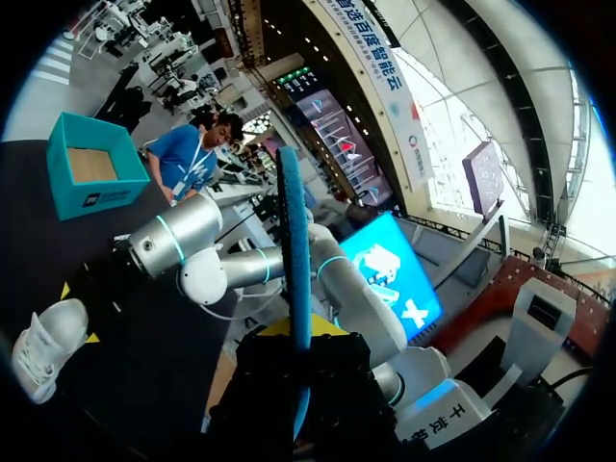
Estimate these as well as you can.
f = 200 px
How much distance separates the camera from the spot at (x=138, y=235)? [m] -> about 0.26 m
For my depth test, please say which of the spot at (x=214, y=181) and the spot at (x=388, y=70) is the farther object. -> the spot at (x=388, y=70)
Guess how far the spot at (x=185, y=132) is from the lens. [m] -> about 1.06 m
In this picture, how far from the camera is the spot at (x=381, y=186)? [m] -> about 7.09 m
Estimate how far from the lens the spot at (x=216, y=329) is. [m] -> about 0.67 m
